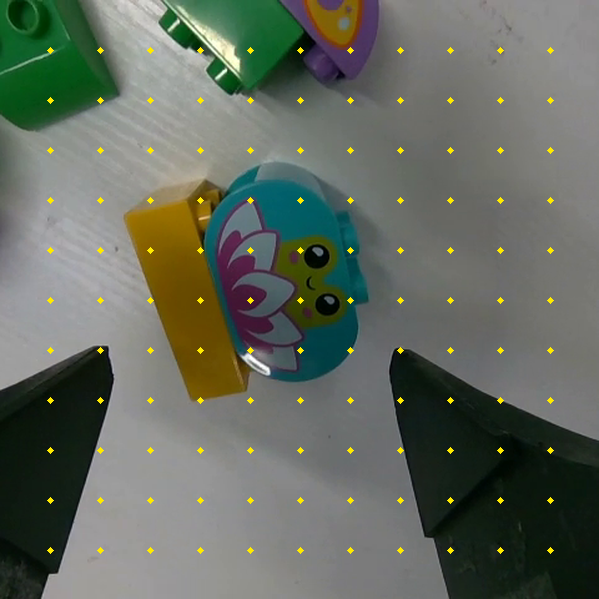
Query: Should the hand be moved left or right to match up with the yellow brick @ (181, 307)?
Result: left
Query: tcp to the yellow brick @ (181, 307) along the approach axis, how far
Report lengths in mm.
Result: 9
